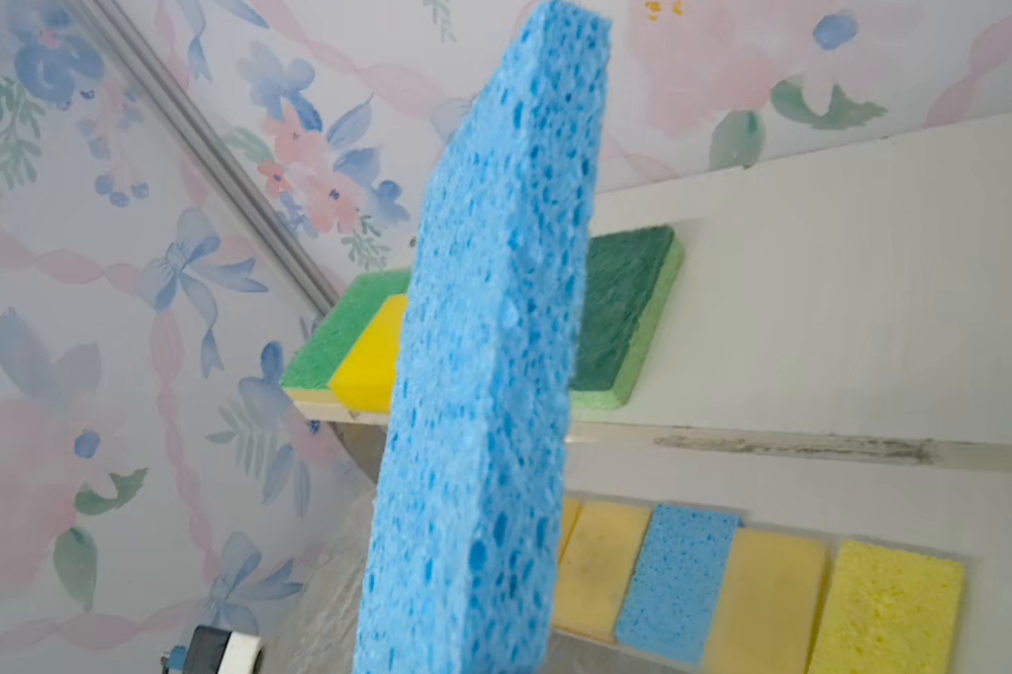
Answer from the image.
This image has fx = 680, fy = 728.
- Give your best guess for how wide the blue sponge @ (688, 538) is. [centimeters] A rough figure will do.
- 7 cm
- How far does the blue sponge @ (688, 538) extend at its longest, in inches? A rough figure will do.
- 5 in
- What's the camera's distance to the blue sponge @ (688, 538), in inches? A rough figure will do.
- 23 in
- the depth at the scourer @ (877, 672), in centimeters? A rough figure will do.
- 45 cm
